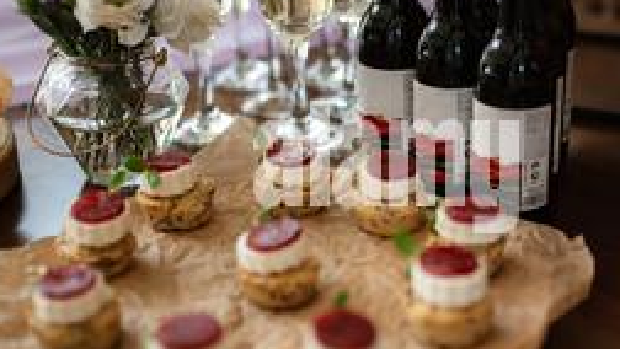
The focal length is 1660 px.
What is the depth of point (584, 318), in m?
1.087
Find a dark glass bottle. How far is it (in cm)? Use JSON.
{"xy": [515, 92], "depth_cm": 113.0}
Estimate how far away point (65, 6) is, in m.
1.169
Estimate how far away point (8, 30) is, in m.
1.615
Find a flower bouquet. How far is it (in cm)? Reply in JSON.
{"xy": [109, 13], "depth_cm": 112.5}
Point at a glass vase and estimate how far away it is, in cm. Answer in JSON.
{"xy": [111, 109], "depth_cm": 122.4}
